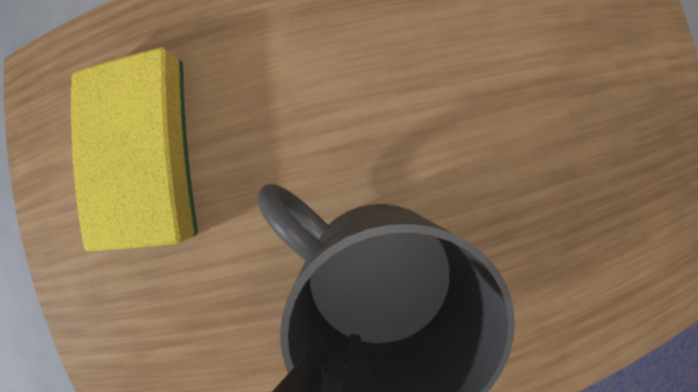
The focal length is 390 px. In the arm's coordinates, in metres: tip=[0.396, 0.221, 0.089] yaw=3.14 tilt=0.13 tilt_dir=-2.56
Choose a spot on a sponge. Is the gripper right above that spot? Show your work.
Sponge: pixel (131, 152)
Where the gripper would land: (343, 279)
Gap right in the picture ≈ -0.120 m
Gap up in the picture ≈ 0.078 m
Picture right, in the arm's axes = (cos(yaw), sin(yaw)) = (cos(3.14), sin(3.14)) = (-1.000, 0.002)
Picture up, in the arm's axes = (-sin(yaw), cos(yaw)) = (-0.002, -1.000)
Move = gap right × picture right + gap up × picture up = -0.120 × (-1.000, 0.002) + 0.078 × (-0.002, -1.000) = (0.120, -0.078) m
New position = tip + move = (0.396, 0.221) + (0.120, -0.078) = (0.516, 0.143) m
Length of the move = √(0.120² + (-0.078)²) = 0.143 m
Lined up (within 0.02 m)? 0.143 ≥ 0.02, so no
